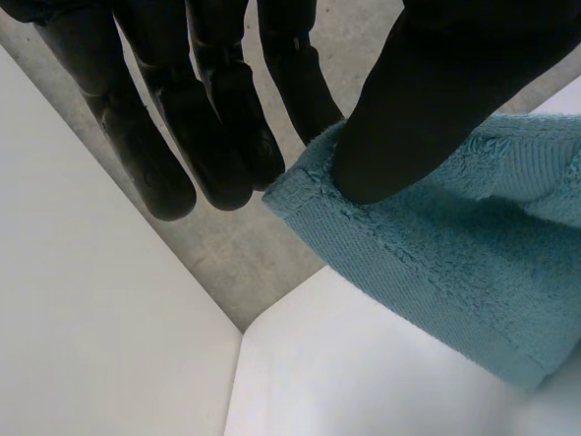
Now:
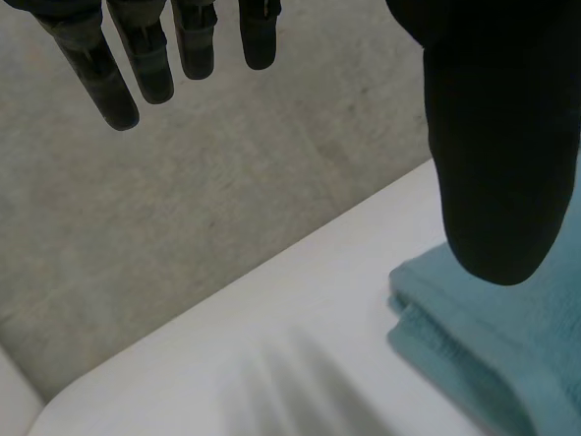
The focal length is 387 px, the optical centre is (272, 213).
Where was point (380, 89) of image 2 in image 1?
out of view
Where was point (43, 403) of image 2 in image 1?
[242, 332]
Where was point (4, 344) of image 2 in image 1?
[201, 282]
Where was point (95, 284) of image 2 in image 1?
[270, 224]
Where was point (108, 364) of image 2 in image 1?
[291, 295]
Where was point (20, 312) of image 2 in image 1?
[210, 254]
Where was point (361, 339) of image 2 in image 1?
out of view
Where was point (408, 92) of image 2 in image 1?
out of view
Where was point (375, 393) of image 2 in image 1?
out of view
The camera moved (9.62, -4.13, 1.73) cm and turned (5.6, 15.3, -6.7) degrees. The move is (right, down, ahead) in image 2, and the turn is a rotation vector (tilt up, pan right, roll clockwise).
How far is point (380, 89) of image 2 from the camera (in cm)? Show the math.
In image 1: out of view, so can't triangulate
Depth by eye ≈ 67.7 cm
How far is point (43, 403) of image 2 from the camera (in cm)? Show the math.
In image 1: (242, 332)
Lens distortion: small
With the camera's turn undone = (242, 332) rotated by (-5.6, -15.3, 6.7) degrees = (112, 373)
Disparity in x = 112 - 43 = 69 px
Pixels from centre = 112 - 272 = -160 px
Depth = (focal length · move right - pixels from centre · move ahead) / disparity = (387 · 9.62 - (-160) · 1.73) / 69 = (3722.94 - (-276.8)) / 69 = 3999.74 / 69 = 58.0 cm
